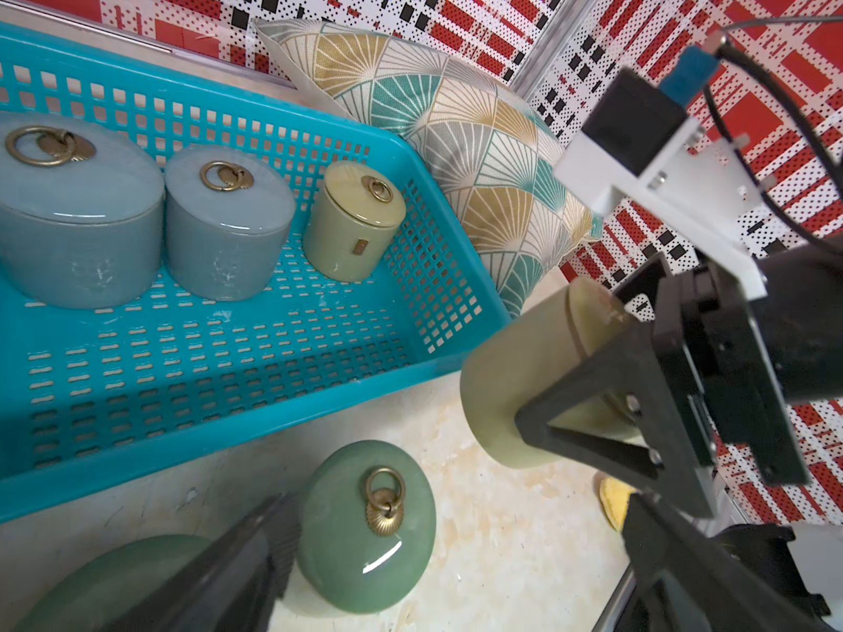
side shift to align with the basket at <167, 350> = Left: 8.3 in.
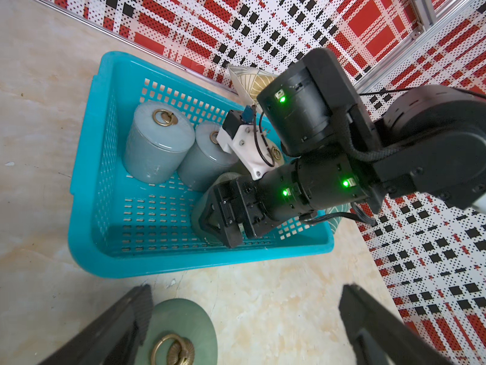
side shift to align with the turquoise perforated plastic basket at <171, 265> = Left: 2.5 in.
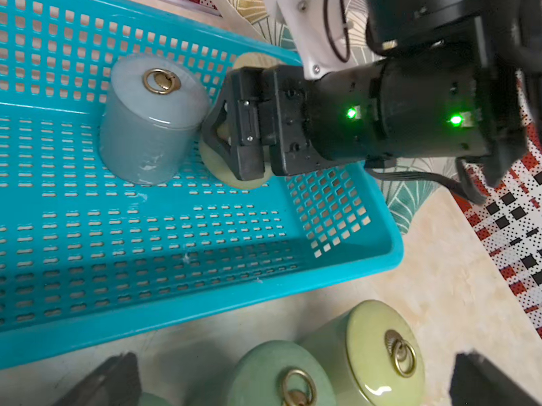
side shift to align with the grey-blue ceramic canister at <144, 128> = Left: 4.6 in.
